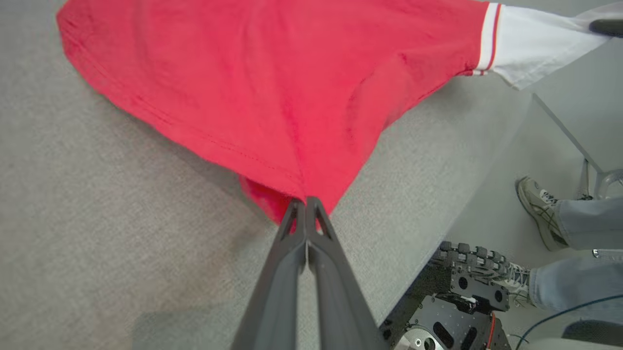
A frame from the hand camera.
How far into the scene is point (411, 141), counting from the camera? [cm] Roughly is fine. 29 cm
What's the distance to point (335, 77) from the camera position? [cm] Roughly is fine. 23 cm
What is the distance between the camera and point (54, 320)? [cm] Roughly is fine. 14 cm
